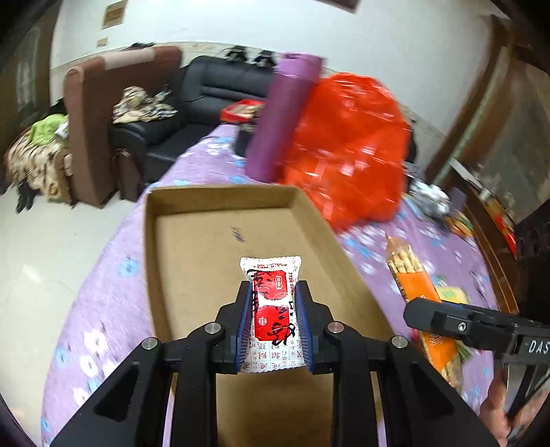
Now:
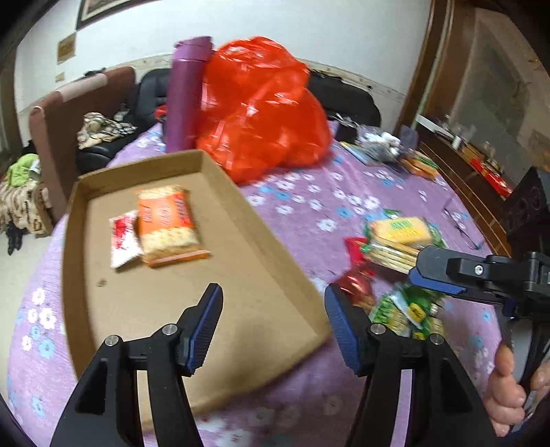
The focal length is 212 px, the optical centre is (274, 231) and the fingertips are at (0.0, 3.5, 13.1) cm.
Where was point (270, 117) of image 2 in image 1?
[373, 172]
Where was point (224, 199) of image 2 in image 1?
[320, 251]
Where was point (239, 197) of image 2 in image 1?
[341, 254]
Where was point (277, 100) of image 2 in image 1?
[384, 157]
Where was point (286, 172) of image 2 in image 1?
[364, 224]
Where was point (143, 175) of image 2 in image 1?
[228, 201]
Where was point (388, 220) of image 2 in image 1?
[439, 288]
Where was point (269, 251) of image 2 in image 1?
[368, 316]
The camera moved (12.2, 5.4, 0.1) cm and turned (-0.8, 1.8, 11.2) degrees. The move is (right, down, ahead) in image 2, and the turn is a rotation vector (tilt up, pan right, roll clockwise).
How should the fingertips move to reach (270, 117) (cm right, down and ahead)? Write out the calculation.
Same point in image 1: (373, 172)
Lens distortion: too large to triangulate
Estimated depth ~ 27.9 cm
Right of the camera ~ -0.5 cm
Down from the camera ~ -16.8 cm
Offset = (right, down, depth) - fingertips = (-0.5, -16.8, 27.9) - (0.0, 3.5, 13.1) = (-0.5, -20.3, 14.8) cm
Between the fingers? no
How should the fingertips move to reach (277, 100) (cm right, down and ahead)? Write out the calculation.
Same point in image 1: (384, 157)
Lens distortion: too large to triangulate
Estimated depth ~ 27.0 cm
Right of the camera ~ 0.5 cm
Down from the camera ~ -19.4 cm
Offset = (right, down, depth) - fingertips = (0.5, -19.4, 27.0) - (0.0, 3.5, 13.1) = (0.5, -22.9, 13.9) cm
Between the fingers? no
